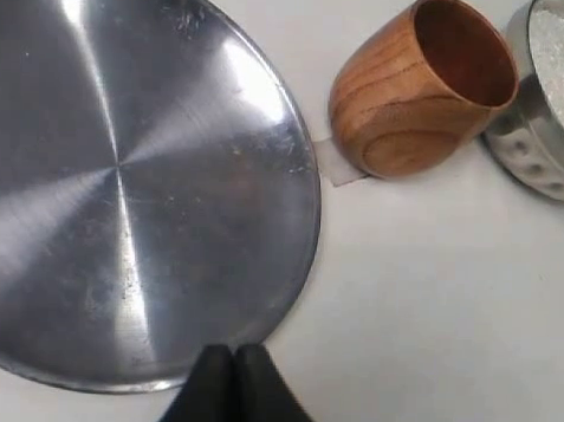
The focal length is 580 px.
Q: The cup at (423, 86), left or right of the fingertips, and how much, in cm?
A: 8.9 cm right
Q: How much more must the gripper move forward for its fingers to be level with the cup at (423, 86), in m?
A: 0.173 m
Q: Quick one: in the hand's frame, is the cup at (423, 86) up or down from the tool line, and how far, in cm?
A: 4.1 cm up
